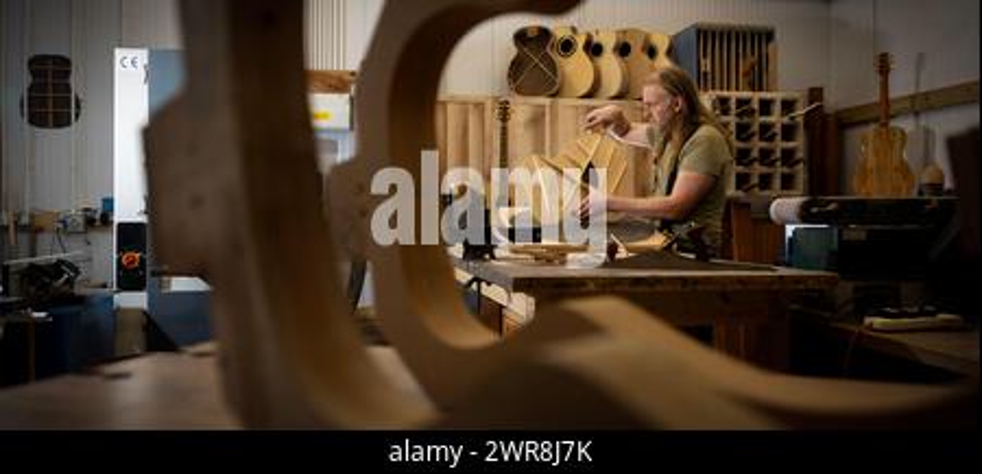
Please tell me how long the wooden workbench top located at column 640, row 278 is. No need to be exact. Don't use digits. One hundred seventy-four centimetres.
the depth at the workbench located at column 664, row 298? No need to be exact. Don't use digits. Four hundred seventy-eight centimetres.
How long is the workbench located at column 664, row 298 please? No need to be exact. Don't use digits. One hundred seventy-four centimetres.
Can you estimate how far the workbench located at column 664, row 298 is from the wooden workbench top located at column 640, row 278? No need to be exact. Don't use digits. Twenty centimetres.
